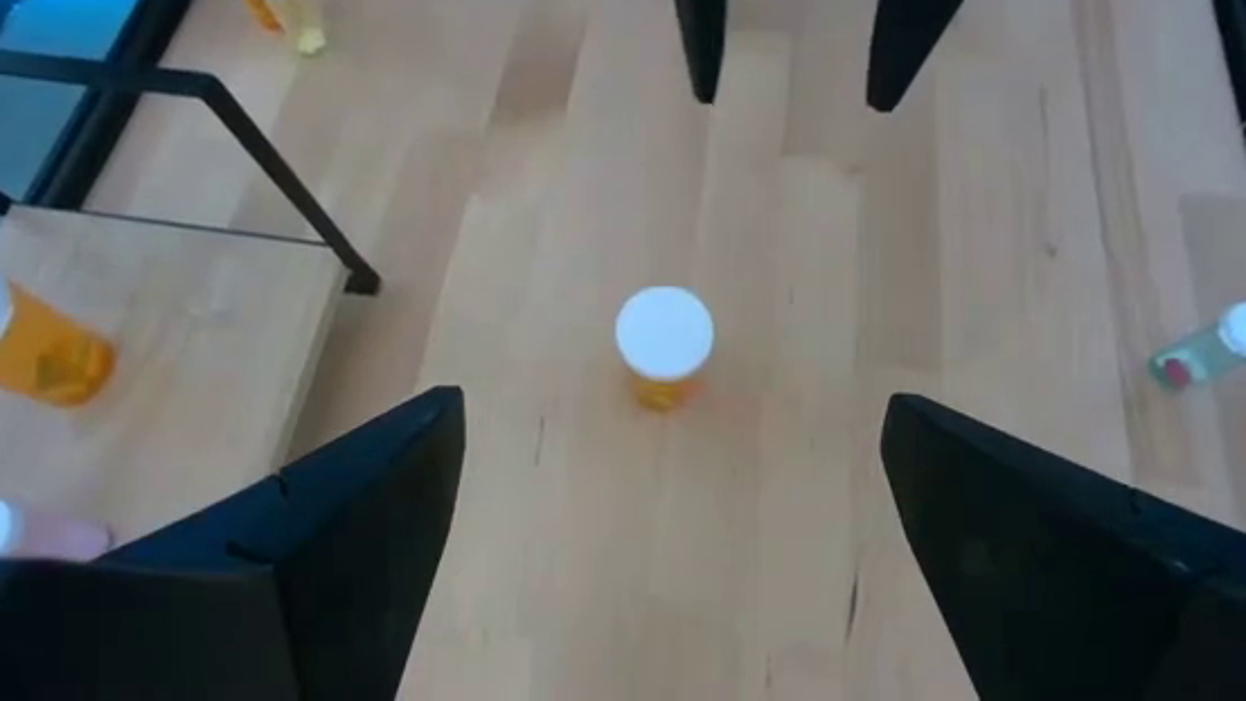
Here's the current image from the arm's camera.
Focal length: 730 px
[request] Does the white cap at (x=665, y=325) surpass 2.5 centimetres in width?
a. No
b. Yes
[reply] b. Yes
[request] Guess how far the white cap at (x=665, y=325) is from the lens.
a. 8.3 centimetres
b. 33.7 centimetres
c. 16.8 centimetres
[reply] b. 33.7 centimetres
